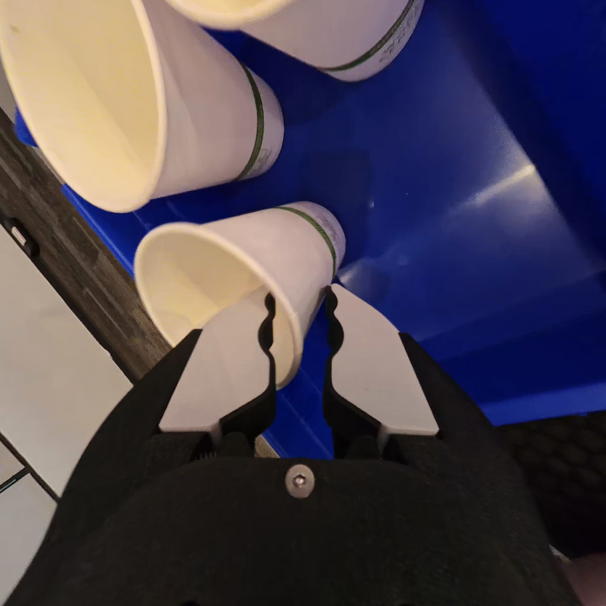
lens-to-spot at (600, 599) distance (inches): 6.8
lens-to-spot at (127, 236) distance (inches): 6.0
lens-to-spot at (319, 77) distance (inches): 6.1
lens-to-spot at (553, 250) distance (inches): 5.6
lens-to-spot at (496, 128) distance (inches): 5.2
